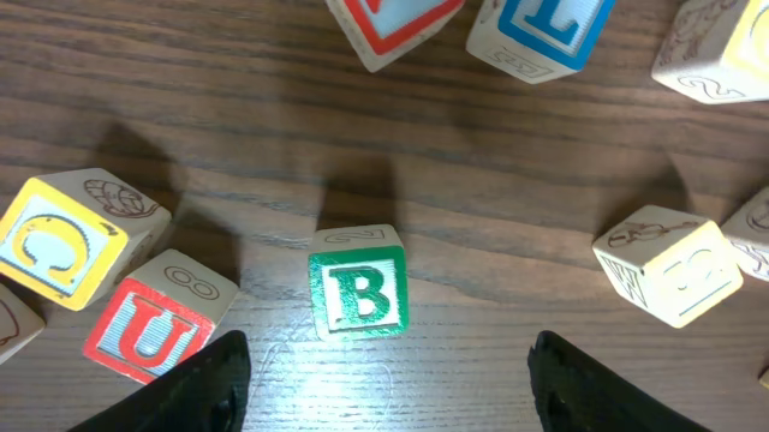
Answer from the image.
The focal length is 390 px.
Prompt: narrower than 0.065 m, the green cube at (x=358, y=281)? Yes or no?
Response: Yes.

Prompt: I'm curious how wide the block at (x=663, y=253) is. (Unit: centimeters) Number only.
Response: 4.2

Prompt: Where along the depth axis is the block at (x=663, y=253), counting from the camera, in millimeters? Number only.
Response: 131

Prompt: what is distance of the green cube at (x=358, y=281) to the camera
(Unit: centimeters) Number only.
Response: 12.0

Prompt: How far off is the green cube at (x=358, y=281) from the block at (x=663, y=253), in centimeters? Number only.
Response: 10.3

